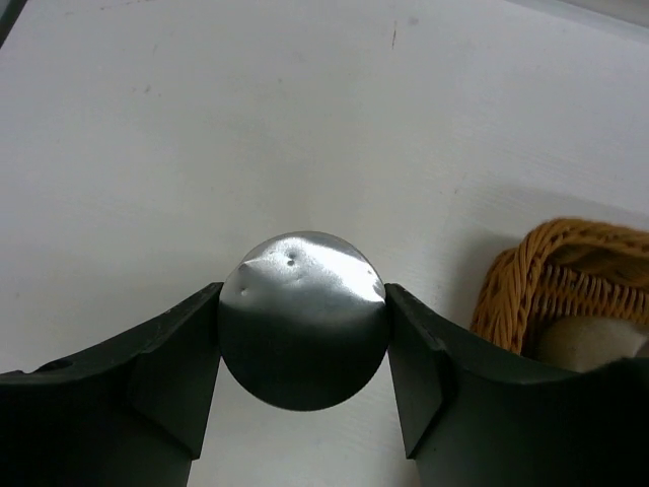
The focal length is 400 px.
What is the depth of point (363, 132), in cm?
30.0
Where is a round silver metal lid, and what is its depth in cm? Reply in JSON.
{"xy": [305, 327], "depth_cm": 12.5}
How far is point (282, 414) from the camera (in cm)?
26.6
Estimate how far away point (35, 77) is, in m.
0.305
